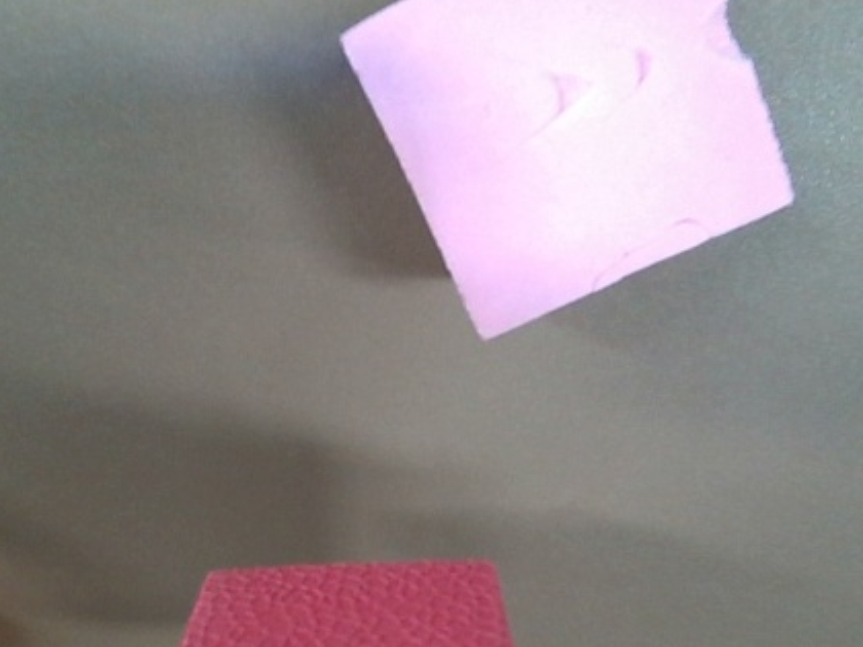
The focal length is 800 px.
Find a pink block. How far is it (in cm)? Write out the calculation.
Position in the image: (561, 93)
Edge pixels: (408, 182), (731, 37)
Size in the image = √((731 − 408)² + (182 − 37)²) = 354 px
Real size ≈ 5.9 cm
Distance = focal length × real size ÷ size in the image = 800 × 5.9 ÷ 354 = 13.3 cm
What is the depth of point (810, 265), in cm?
20.3
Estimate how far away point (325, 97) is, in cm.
19.0
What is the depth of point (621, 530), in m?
0.233
